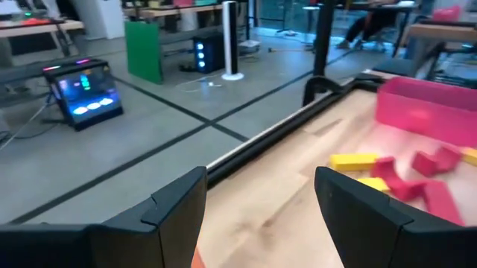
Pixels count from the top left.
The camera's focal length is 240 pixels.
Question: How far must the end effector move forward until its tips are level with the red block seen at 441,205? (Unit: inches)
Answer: 6in ahead.

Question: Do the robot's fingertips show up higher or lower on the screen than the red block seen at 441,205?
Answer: In the frame, the robot's fingertips appear higher than the red block seen at 441,205.

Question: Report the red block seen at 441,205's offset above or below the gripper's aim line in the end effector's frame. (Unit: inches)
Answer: It's 5in down in the gripper's frame.

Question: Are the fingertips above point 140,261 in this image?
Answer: Yes.

